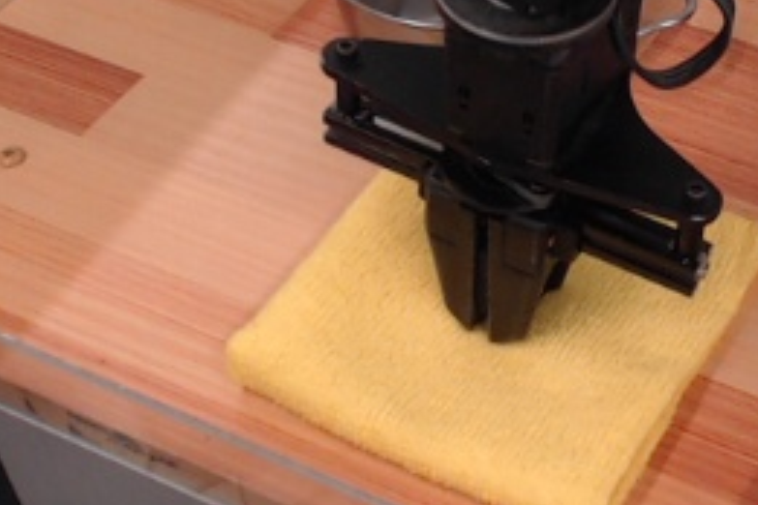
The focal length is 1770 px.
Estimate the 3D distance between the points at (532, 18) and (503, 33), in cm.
0.7
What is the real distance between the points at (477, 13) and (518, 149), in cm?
4.3
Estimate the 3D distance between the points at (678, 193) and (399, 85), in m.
0.072
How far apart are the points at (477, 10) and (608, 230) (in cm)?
7.1
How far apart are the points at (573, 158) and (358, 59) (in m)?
0.059
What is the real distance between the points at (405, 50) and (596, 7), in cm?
7.0
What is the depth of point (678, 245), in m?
0.413
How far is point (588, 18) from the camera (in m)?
0.373
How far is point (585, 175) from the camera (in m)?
0.404
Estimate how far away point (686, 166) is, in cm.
40.9
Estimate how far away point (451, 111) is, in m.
0.405
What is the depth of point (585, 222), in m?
0.420
